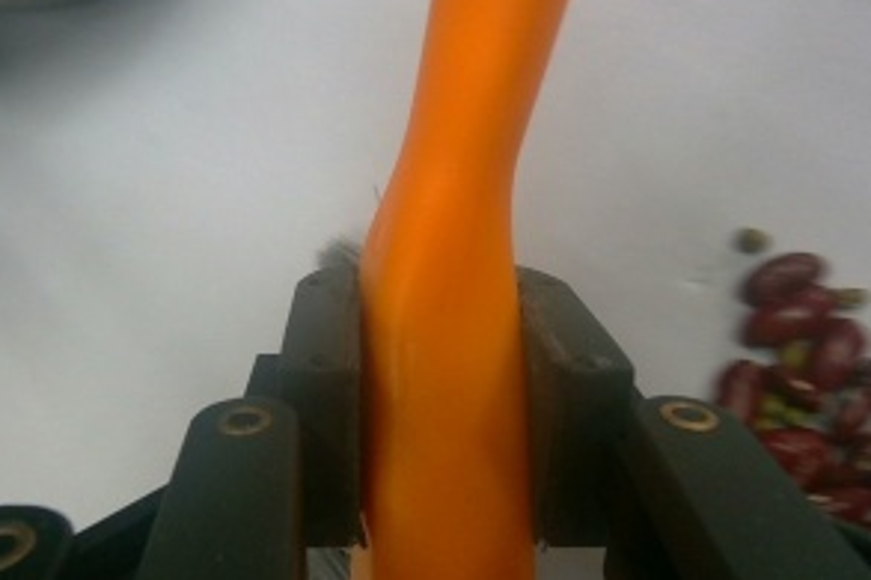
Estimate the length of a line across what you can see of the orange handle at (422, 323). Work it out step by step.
Actual size ≈ 1.9 cm
Edges: (364, 320), (518, 329)
Size in the image = √((518 − 364)² + (329 − 320)²) = 154 px
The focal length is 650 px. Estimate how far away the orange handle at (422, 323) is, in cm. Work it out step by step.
Depth = focal length × actual size / size in the image = 650 × 1.9 / 154 = 8.0 cm
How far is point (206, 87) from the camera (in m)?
0.180
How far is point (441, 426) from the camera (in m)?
0.078
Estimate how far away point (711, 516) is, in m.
0.057
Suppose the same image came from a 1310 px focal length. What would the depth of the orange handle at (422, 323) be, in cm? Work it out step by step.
Depth = focal length × actual size / size in the image = 1310 × 1.9 / 154 = 16.2 cm
